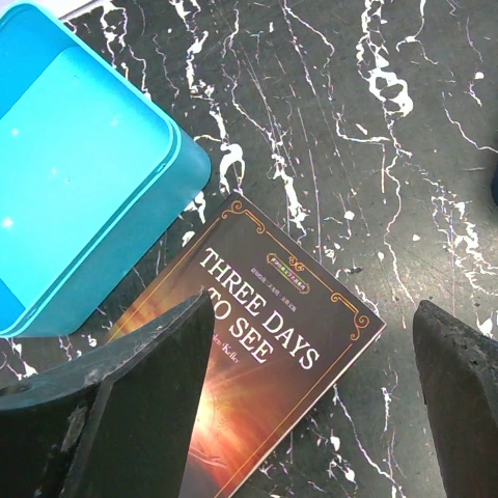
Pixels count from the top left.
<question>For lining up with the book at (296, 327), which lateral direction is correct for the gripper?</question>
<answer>left</answer>
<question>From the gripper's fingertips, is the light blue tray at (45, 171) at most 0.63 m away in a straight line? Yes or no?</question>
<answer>yes</answer>
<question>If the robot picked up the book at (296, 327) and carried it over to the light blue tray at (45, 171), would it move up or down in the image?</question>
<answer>up</answer>
